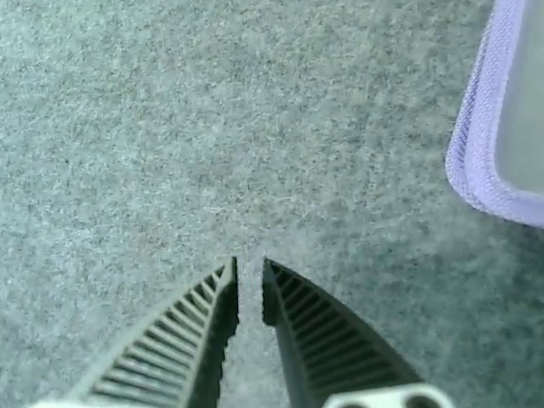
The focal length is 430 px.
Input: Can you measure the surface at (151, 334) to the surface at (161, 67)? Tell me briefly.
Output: Close to 161 mm.
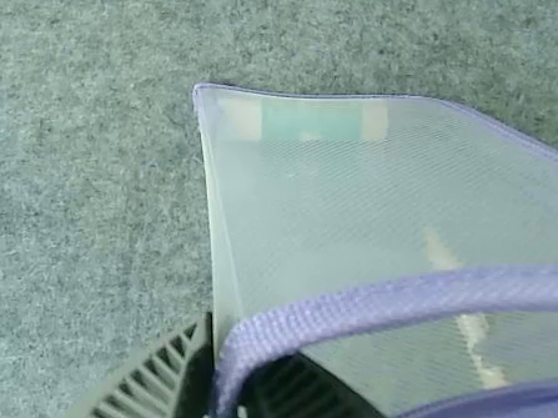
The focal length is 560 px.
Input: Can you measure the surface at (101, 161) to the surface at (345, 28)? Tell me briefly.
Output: Close to 146 mm.
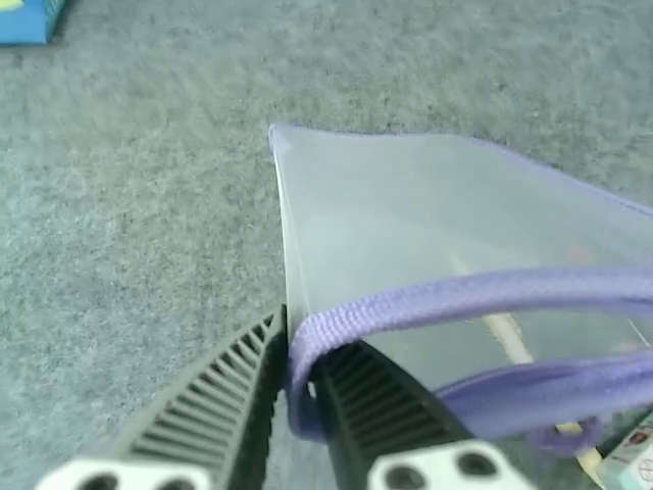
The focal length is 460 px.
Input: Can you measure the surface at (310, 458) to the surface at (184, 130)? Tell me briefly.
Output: Close to 221 mm.
